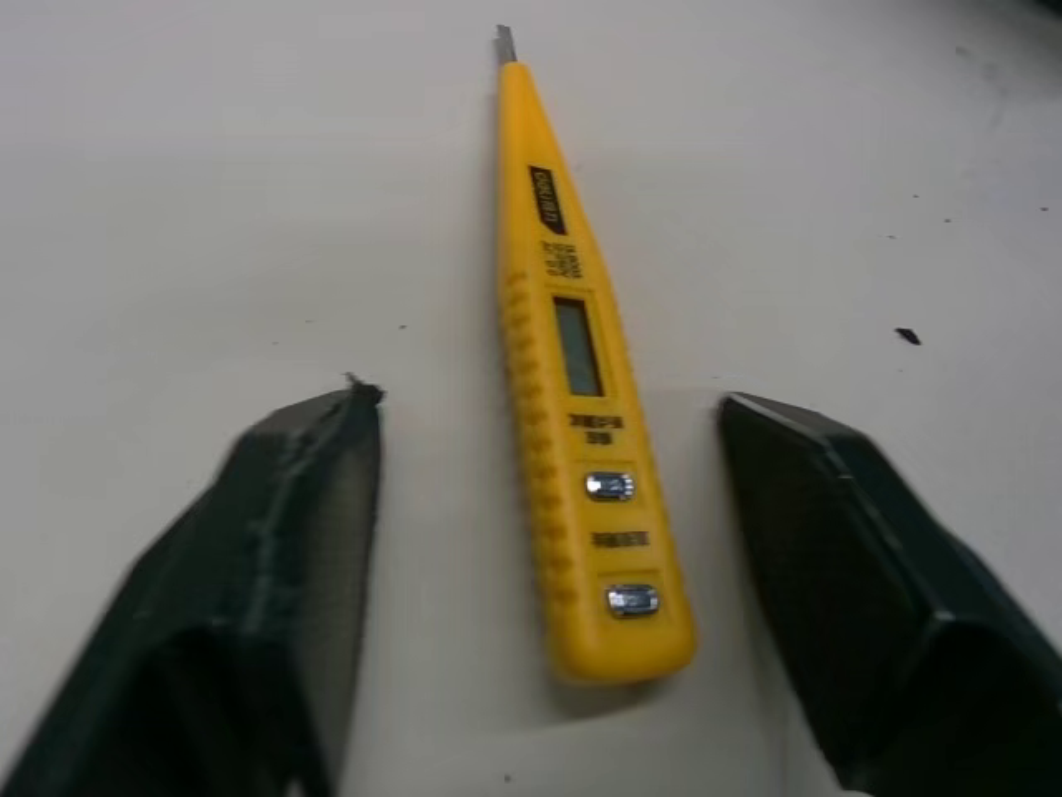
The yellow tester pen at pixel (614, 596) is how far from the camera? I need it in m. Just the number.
0.077
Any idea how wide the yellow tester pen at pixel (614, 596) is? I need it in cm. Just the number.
1.7
